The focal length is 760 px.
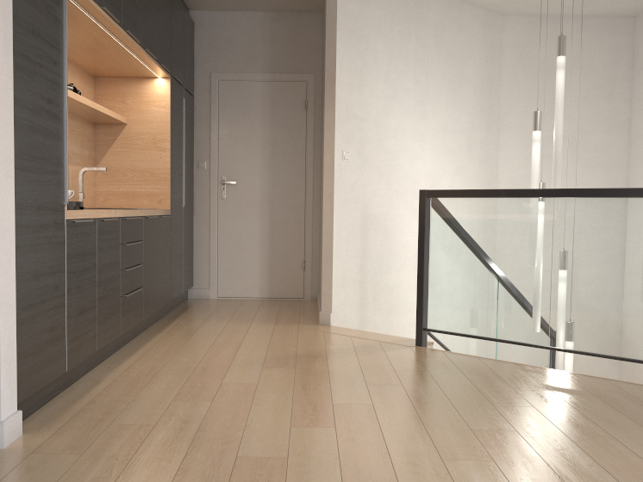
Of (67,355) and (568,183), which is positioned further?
(568,183)

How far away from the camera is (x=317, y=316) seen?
619 cm

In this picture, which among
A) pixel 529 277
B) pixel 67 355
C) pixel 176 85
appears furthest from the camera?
pixel 176 85

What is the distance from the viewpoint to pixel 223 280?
7.27 meters

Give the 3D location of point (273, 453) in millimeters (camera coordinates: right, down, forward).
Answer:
(-170, 757, 2700)

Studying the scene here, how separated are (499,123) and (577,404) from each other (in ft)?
13.8

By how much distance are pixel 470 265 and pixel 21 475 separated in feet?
9.74

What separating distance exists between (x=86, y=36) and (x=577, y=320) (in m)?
3.26

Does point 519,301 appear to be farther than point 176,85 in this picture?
No

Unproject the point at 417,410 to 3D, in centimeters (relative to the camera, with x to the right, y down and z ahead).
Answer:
(42, 74, 333)

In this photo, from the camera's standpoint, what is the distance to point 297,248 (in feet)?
23.8

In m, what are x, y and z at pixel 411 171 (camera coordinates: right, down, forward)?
(0.74, -0.57, 6.31)

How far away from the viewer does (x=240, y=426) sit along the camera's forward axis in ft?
9.92

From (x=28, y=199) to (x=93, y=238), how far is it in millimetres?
921

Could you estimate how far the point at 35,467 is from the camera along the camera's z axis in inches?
98.2

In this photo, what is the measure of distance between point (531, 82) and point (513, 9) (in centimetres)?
68

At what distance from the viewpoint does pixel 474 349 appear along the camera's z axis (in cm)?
537

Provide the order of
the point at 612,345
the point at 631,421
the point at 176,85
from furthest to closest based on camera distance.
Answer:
1. the point at 176,85
2. the point at 612,345
3. the point at 631,421

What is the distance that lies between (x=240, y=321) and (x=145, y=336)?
36.5 inches

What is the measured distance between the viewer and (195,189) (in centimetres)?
723

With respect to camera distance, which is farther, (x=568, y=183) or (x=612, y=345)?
(x=568, y=183)

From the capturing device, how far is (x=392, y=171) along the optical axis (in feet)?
20.1

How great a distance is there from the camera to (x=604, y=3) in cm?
681
